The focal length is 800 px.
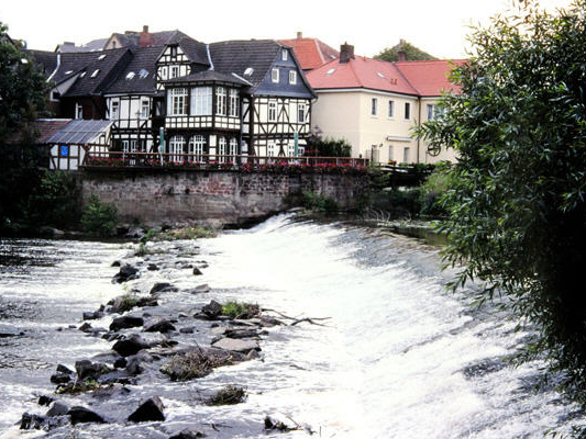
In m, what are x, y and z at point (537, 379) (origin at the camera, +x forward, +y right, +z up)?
(10.15, 3.12, -2.04)

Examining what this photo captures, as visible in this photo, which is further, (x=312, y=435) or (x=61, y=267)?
(x=61, y=267)

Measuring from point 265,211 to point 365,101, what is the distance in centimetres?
1409

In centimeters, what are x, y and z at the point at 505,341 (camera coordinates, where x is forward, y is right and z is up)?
(1233, 329, -190)

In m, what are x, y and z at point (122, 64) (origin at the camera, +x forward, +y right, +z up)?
(58.60, -12.44, 11.36)

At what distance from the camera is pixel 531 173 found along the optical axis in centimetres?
721

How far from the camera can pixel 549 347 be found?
7.89 meters

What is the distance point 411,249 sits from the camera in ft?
79.3

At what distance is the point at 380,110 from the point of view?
55.6 meters

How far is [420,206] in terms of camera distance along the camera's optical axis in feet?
144

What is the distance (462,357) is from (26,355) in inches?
312

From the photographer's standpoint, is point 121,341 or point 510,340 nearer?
point 510,340

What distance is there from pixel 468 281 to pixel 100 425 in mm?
9801

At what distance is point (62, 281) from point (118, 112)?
3336cm

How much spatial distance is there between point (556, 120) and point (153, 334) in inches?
437

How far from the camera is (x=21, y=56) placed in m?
46.4

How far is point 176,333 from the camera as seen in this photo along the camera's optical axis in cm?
1662

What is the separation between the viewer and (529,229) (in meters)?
7.25

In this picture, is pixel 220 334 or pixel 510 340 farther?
pixel 220 334

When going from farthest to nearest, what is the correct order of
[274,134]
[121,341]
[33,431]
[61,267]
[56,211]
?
[274,134] → [56,211] → [61,267] → [121,341] → [33,431]

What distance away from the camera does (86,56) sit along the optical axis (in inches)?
2479

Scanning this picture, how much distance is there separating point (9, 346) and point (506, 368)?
31.3 ft

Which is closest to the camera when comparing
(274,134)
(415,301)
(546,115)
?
(546,115)
